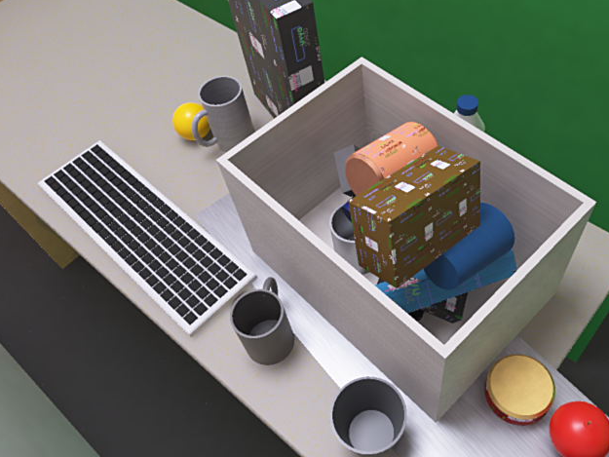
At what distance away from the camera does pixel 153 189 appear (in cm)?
101.9

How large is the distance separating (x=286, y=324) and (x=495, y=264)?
290 millimetres

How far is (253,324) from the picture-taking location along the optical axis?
33.48 inches

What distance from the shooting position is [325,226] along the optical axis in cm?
93.9

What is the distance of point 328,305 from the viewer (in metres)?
0.783

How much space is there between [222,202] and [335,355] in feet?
1.113

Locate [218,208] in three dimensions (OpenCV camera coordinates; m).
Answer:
(-0.142, -0.034, 0.994)

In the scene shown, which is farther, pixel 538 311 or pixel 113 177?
pixel 113 177

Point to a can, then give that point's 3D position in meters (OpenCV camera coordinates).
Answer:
(519, 389), at (0.270, 0.202, 0.717)

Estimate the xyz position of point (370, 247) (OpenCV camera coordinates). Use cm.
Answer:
(7.3, 2.1, 64.5)

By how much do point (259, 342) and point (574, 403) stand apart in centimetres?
39.4

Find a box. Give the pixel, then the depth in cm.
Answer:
[277,41], 84.2 cm

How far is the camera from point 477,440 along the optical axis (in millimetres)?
724

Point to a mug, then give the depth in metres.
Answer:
[223, 117], 0.989 metres

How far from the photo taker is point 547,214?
707 millimetres

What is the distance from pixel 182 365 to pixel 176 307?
0.931 meters

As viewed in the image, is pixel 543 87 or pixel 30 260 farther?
pixel 30 260

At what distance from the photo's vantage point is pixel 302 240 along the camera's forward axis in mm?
685

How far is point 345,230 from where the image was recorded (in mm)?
895

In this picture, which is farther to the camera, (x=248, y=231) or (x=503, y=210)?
(x=248, y=231)
